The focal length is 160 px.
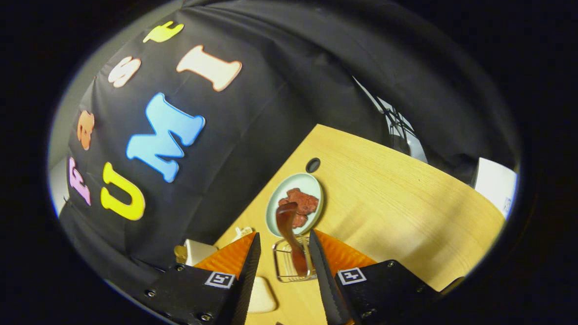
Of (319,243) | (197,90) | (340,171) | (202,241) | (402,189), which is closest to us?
(319,243)

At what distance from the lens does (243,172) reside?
708mm

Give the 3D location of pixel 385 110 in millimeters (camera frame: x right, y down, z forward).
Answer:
(445, -273, 591)

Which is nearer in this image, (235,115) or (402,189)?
(402,189)

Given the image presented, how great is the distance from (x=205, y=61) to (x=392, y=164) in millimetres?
785

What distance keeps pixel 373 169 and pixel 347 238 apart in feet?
0.600

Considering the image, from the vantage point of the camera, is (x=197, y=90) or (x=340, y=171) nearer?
(x=340, y=171)

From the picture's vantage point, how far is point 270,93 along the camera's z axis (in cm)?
60.7

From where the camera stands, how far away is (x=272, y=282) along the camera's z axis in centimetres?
32.2

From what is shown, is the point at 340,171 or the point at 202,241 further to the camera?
the point at 202,241

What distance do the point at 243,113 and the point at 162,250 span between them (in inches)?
41.28

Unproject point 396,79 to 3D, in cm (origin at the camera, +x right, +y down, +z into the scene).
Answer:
(35.3, -31.0, 35.5)

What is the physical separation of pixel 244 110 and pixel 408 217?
673 mm

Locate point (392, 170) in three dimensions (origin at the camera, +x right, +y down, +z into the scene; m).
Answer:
(0.223, 0.018, 0.287)

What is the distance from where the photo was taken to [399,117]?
58.5 centimetres

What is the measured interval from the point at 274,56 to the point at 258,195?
689 mm

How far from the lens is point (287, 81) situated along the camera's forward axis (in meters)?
0.590

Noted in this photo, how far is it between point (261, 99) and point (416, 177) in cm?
61.8

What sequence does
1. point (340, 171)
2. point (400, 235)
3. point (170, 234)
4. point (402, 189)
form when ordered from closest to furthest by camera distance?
point (400, 235), point (402, 189), point (340, 171), point (170, 234)

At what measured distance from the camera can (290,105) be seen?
2.115 ft

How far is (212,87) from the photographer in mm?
540

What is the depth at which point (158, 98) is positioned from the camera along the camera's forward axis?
18.21 inches

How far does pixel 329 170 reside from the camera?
0.434 meters
